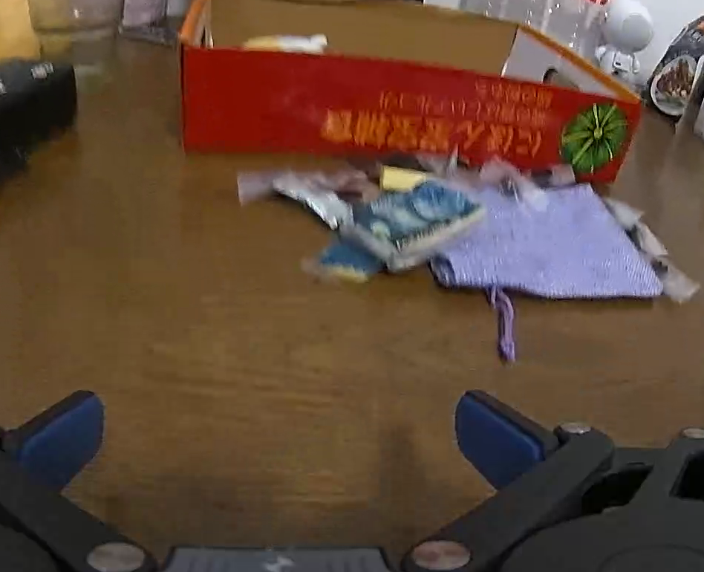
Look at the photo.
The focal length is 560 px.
Checking: how far is pixel (446, 208) from my camera right now? (Unit: cm) No need to be exact. about 28 cm
Checking: how far is pixel (275, 79) from my camera right now? (Unit: cm) No need to be exact. about 31 cm
Checking: how far is pixel (667, 44) from my camera right now? (Unit: cm) No need to be exact. about 72 cm
Checking: how far is pixel (200, 319) from my camera right now? (Unit: cm) No need to be exact. about 22 cm
Checking: how far is pixel (44, 555) from my camera right now? (Unit: cm) No need to be exact. about 5 cm
Checking: how far is pixel (259, 310) from my camera right now? (Unit: cm) No need to be exact. about 23 cm
For this image, determine the depth of pixel (311, 450). (Unit: cm) No need to be exact. about 18 cm
